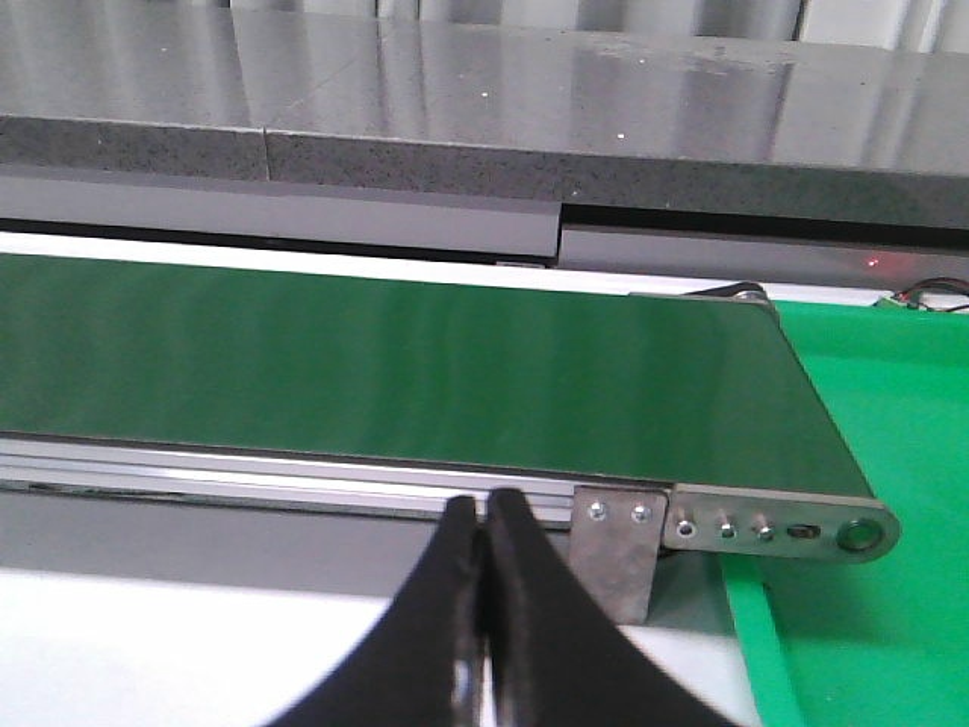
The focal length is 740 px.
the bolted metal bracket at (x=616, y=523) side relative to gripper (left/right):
right
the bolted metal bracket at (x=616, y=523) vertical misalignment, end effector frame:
down by 87 mm
